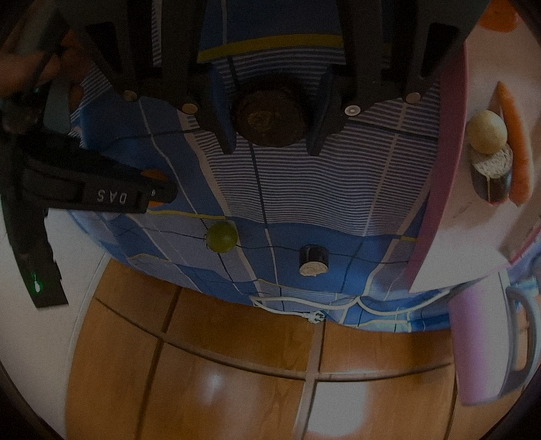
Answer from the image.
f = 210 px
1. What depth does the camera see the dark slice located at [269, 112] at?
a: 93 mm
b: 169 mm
a
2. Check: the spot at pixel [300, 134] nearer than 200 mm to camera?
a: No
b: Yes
b
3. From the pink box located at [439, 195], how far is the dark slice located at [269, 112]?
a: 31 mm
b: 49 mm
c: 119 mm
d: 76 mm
c
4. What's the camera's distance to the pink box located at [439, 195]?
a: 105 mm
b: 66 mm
a
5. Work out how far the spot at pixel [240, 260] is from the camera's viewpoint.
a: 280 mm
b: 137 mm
a
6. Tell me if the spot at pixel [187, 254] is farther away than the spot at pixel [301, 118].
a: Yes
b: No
a
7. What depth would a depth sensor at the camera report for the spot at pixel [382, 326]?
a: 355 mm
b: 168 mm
a
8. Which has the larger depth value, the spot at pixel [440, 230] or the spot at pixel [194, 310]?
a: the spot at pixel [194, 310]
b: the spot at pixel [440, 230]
a
